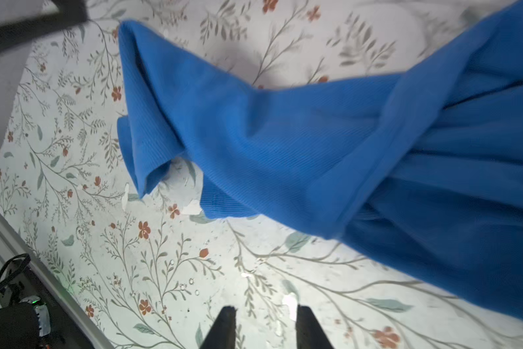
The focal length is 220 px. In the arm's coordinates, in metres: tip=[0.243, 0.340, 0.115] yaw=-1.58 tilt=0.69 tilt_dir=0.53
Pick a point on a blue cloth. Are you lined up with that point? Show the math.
Blue cloth: at (427, 165)
Going straight down, the gripper lands at: (309, 271)
Error right in the picture ≈ 0.077 m
Error up in the picture ≈ 0.067 m
Picture right, in the arm's axes = (cos(yaw), sin(yaw)) = (cos(-1.58), sin(-1.58)) = (-0.009, -1.000)
Picture up, in the arm's axes = (-sin(yaw), cos(yaw)) = (1.000, -0.009)
Move = error right × picture right + error up × picture up = 0.077 × (-0.009, -1.000) + 0.067 × (1.000, -0.009) = (0.066, -0.078) m
Target = tip + move = (0.243, 0.340) + (0.066, -0.078) = (0.309, 0.262) m
Distance to move = √(0.066² + (-0.078)²) = 0.102 m
Lined up (within 0.02 m)? 0.102 ≥ 0.02, so no
